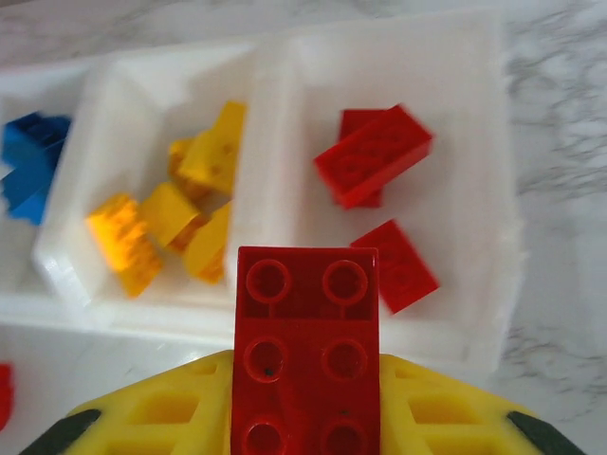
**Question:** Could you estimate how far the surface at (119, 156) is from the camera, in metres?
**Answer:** Close to 0.249 metres.

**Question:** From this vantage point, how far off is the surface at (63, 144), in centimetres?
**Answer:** I'd estimate 27.9 centimetres.

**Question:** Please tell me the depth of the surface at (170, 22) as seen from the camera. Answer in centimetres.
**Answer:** 36.4 centimetres from the camera.

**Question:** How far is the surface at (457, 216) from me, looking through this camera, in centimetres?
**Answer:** Maybe 23.6 centimetres.

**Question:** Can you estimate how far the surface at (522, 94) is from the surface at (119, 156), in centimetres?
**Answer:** My estimate is 27.8 centimetres.

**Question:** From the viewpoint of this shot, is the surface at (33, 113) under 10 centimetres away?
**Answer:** Nope.

